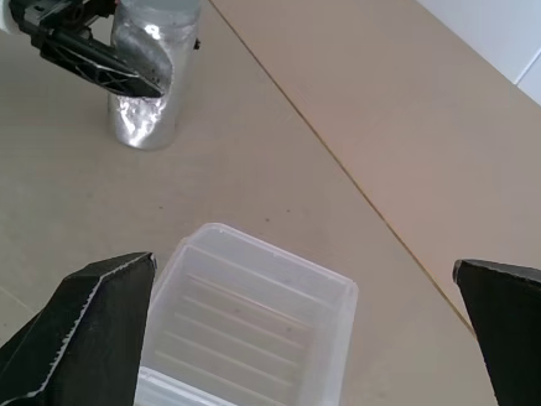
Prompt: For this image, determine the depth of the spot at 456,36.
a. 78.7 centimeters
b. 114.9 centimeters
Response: a. 78.7 centimeters

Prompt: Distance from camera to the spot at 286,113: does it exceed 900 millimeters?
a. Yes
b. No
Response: b. No

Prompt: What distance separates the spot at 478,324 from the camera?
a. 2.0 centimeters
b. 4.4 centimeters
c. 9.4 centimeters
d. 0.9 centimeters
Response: c. 9.4 centimeters

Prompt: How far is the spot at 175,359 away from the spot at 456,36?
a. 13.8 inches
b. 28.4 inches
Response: b. 28.4 inches

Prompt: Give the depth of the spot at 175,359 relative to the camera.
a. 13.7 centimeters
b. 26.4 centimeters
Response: b. 26.4 centimeters

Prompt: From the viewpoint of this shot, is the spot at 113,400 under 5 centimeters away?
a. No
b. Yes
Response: a. No

